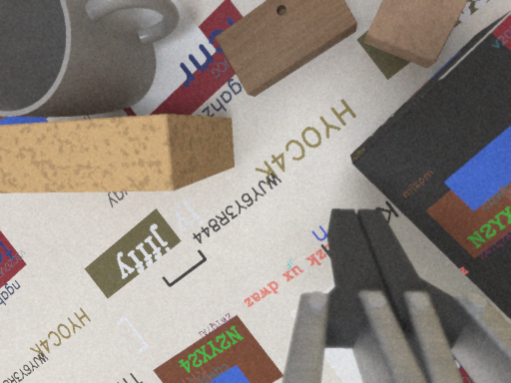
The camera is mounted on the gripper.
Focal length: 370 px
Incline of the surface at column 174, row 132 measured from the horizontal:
90°
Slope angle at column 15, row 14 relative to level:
87°
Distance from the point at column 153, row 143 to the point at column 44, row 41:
15.6 centimeters
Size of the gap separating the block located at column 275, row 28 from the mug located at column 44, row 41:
2.4 centimeters
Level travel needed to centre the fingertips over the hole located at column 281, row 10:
11.5 centimeters
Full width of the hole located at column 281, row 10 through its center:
0.6 centimeters
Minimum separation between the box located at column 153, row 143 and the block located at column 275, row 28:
2.2 centimeters
